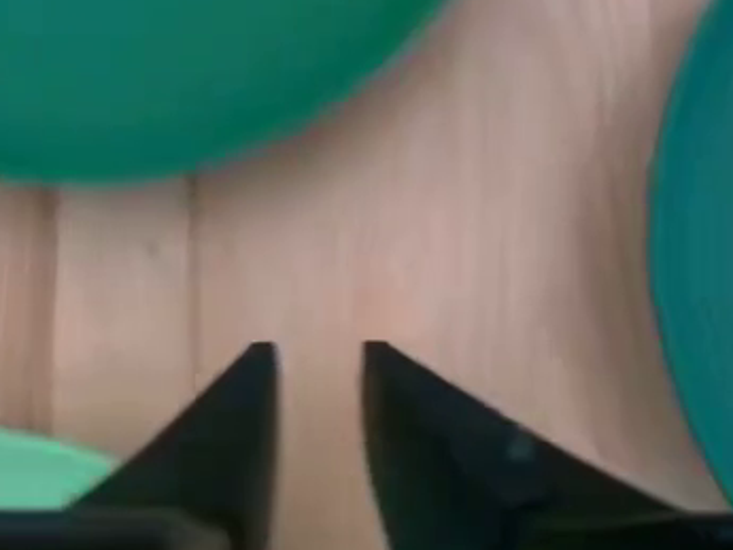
As far as I can tell, the spot at (86, 340) is 0.210 metres from the camera.
Looking through the camera, the spot at (610, 26) is about 0.221 metres away.
The spot at (41, 478) is at a depth of 0.179 metres.
As far as I can tell, the spot at (185, 109) is 0.205 metres from the camera.
In this image, the depth of the spot at (602, 345) is roughly 0.211 metres.
As far as I can tell, the spot at (525, 353) is 0.211 metres from the camera.
The range from the camera to the spot at (570, 489) is 0.066 metres.
The real-world distance between the spot at (610, 26) and the spot at (185, 109) is approximately 0.132 metres.
